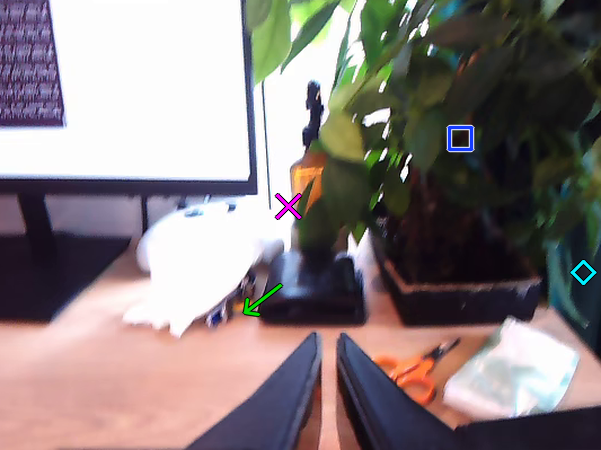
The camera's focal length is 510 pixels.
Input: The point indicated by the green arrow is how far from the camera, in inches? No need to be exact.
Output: approx. 19 inches
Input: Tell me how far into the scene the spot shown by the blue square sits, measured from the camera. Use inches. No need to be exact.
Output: approx. 16 inches
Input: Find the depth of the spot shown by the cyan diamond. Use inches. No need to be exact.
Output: approx. 21 inches
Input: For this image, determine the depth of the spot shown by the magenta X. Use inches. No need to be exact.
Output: approx. 24 inches
